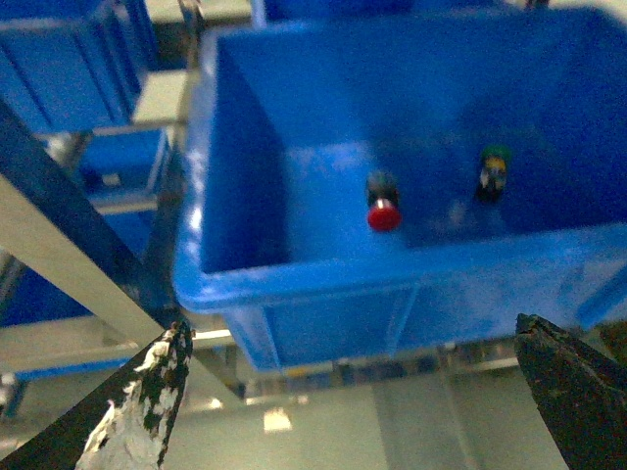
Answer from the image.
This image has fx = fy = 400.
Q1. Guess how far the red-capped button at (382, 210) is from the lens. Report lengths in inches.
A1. about 18 in

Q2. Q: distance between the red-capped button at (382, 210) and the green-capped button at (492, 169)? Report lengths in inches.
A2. about 6 in

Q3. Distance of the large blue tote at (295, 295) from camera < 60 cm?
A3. yes

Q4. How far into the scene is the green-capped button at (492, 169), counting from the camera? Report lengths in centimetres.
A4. about 48 cm

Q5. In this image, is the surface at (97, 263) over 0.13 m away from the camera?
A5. yes

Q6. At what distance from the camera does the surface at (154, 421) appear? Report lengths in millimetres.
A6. about 80 mm

